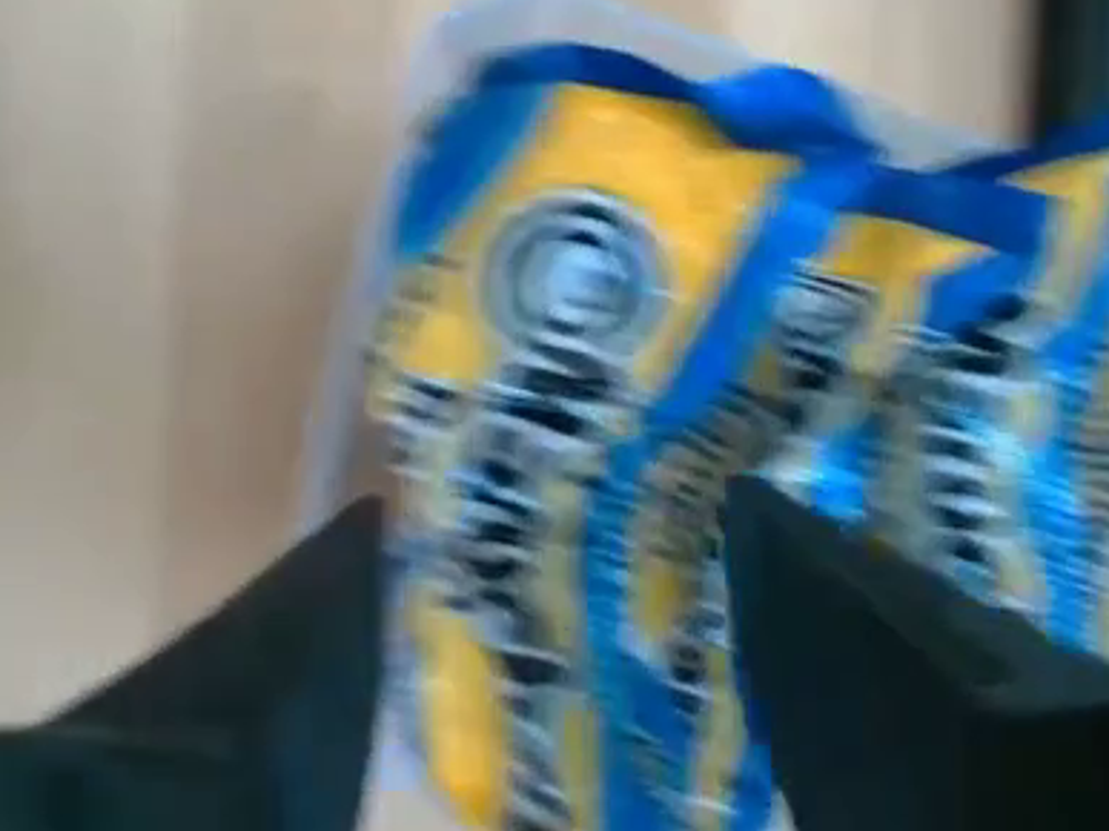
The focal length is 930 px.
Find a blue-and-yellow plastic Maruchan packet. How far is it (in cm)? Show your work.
Location: (617, 193)
Edges: (472, 826), (660, 70)
Span in the image = sqrt((660 - 472)^2 + (826 - 70)^2) = 779 px
Real span: about 11.7 cm
Distance = focal length * real span / span in the image = 930 * 11.7 / 779 = 14.0 cm
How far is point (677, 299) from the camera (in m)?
0.135
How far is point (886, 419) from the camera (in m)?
0.142
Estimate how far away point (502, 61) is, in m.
0.152
